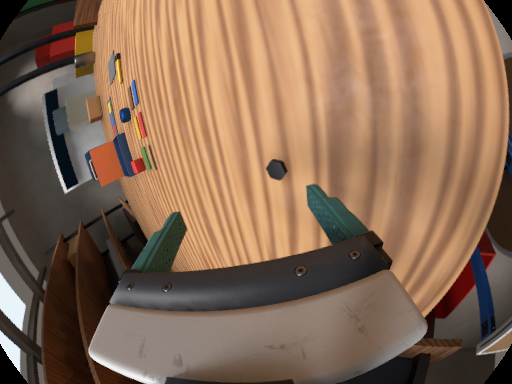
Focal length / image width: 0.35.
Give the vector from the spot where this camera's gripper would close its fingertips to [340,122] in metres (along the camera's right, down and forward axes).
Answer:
(0.107, -0.094, 0.027)

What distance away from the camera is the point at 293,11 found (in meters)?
0.13

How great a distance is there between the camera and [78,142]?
8.404 feet

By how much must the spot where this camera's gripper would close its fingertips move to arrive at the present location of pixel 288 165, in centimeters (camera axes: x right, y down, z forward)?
(5.7, -5.2, 9.7)

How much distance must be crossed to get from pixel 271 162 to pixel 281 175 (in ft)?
0.08

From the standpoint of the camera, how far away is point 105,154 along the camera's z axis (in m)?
0.72

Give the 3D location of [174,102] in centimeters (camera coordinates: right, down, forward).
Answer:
(-18.3, -20.1, 34.0)

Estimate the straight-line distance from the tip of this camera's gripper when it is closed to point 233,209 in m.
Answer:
0.23

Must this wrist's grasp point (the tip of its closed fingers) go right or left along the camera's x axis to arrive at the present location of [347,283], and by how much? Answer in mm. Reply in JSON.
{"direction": "right", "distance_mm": 39}

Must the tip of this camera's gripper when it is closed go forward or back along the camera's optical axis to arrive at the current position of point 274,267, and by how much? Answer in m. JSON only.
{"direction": "back", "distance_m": 0.092}

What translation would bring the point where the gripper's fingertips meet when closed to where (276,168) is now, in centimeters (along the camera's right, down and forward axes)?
(4.0, -4.8, 9.9)

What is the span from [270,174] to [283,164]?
26 mm

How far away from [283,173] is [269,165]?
0.02m

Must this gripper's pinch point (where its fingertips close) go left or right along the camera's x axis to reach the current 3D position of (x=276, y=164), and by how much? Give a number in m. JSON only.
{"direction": "right", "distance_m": 0.040}

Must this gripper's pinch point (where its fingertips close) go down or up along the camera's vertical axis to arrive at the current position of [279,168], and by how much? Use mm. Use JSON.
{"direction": "up", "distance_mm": 47}

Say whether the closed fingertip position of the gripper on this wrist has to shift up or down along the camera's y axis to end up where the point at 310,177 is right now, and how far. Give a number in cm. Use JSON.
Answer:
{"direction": "up", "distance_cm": 3.4}

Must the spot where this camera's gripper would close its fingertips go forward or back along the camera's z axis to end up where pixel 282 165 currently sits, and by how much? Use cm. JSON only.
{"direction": "forward", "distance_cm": 9.5}

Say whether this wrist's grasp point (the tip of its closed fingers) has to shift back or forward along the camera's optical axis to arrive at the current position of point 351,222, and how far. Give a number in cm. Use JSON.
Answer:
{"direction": "back", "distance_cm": 6.2}

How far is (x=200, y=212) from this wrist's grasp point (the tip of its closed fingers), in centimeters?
35.9

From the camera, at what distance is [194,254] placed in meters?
0.71
